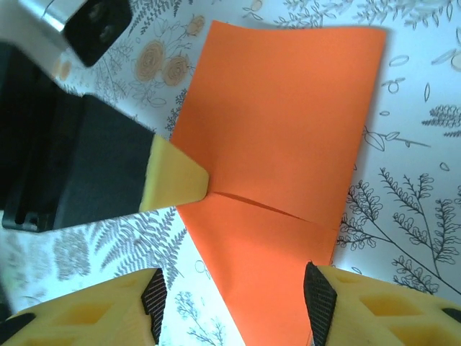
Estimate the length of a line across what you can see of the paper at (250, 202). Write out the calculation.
True size ≈ 16.2 cm
Edges: (225, 303), (293, 30)
Size in pixels = √((293 − 225)² + (303 − 30)²) = 281 px
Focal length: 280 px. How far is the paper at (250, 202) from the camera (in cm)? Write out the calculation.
Depth = focal length × true size ÷ size in pixels = 280 × 16.2 ÷ 281 = 16.1 cm
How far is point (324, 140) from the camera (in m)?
0.147
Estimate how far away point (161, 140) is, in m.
0.125
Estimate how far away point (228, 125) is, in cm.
16.3
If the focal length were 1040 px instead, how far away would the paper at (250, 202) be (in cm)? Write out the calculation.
Depth = focal length × true size ÷ size in pixels = 1040 × 16.2 ÷ 281 = 60.0 cm
